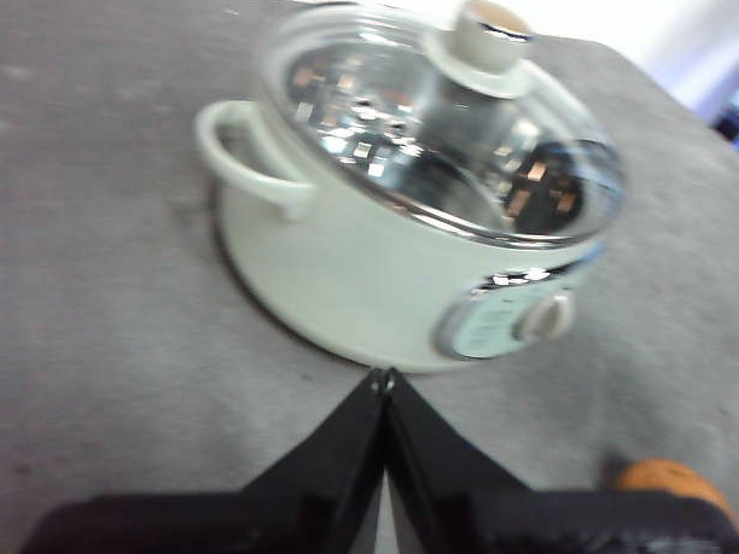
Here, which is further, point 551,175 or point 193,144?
point 193,144

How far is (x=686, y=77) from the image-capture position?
3.848ft

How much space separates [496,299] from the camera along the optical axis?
286 mm

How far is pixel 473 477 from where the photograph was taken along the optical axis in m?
0.08

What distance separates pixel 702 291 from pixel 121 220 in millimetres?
548

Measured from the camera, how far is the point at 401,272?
11.01 inches

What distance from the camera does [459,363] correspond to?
0.34m

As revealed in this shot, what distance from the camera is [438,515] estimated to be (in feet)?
0.22

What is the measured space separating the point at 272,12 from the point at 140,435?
569 mm

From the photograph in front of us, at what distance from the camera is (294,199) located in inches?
10.88

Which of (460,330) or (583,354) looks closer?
(460,330)

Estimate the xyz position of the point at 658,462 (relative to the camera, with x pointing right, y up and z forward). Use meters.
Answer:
(0.186, -0.120, 0.350)

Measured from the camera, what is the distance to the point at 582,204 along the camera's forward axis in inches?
13.87

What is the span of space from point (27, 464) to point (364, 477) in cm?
24.4

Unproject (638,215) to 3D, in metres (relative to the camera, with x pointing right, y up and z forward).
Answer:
(0.309, 0.071, 0.627)

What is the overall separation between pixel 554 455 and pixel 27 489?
304 millimetres

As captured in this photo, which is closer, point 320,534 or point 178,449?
point 320,534

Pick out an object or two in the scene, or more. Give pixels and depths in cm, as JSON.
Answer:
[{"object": "potato", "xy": [670, 480], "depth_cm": 33.3}, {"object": "pot", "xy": [374, 269], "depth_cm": 28.4}]
